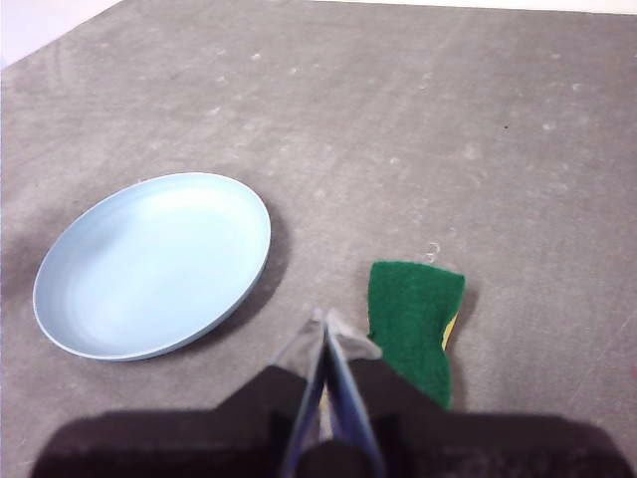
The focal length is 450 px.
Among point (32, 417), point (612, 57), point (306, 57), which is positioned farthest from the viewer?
point (306, 57)

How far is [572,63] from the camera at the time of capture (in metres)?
0.528

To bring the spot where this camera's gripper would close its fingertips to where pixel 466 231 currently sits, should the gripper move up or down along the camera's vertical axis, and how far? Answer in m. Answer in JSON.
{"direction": "up", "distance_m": 0.031}

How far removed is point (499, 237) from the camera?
371mm

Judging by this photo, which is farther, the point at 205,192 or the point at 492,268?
the point at 205,192

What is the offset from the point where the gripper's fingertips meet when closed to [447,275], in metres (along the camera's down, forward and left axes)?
(0.000, 0.174, -0.083)

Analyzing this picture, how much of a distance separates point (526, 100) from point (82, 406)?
506 millimetres

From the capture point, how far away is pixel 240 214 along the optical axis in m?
0.414

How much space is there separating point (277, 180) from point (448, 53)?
304 millimetres

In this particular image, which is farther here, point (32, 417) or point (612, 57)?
point (612, 57)

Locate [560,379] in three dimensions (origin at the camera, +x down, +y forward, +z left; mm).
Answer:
(91, 287, -149)

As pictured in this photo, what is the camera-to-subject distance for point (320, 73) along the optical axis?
600 mm

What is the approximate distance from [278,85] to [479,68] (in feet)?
0.835

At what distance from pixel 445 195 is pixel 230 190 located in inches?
7.91

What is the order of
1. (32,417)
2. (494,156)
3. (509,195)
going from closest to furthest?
(32,417) < (509,195) < (494,156)

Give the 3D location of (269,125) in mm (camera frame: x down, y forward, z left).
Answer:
(-133, 533, 68)

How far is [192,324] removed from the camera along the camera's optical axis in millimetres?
345

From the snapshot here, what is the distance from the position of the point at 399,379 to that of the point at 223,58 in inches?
26.45

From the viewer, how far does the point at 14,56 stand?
2.581ft

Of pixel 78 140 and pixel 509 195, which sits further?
pixel 78 140

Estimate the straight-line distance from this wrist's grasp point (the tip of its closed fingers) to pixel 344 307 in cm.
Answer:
21.6

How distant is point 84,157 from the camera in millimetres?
541

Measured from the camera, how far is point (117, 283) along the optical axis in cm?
38.5

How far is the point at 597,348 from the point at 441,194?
0.178 metres

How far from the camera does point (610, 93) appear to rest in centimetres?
48.0

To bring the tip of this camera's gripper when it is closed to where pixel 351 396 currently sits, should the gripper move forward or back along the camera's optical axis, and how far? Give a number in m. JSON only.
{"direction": "back", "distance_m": 0.046}

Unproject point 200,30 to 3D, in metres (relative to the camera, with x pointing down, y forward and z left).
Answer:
(-0.348, 0.757, 0.211)
